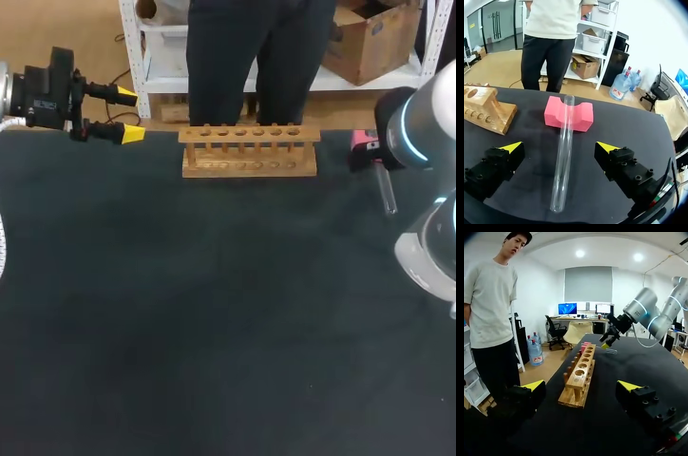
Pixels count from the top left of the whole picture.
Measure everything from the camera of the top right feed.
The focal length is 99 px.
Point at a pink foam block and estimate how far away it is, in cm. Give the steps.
Position in the image: (555, 114)
Edge pixels: (545, 110), (593, 118)
Size in the image = √((593 - 545)² + (118 - 110)²) = 49 px
Physical size ≈ 8.1 cm
Distance = focal length × physical size / size in the image = 99 × 8.1 / 49 = 16.4 cm
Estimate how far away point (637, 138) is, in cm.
17.7
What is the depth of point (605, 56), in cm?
109.1
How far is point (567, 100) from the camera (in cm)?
17.7
